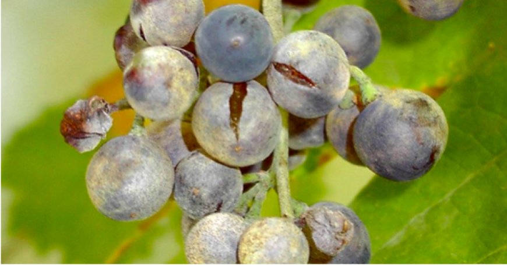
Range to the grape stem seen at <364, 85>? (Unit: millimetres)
roughly 157 mm
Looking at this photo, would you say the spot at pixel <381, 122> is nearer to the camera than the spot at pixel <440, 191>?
yes
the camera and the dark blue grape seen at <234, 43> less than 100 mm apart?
no
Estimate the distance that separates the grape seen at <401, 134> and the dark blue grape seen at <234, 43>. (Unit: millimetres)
roughly 31 mm
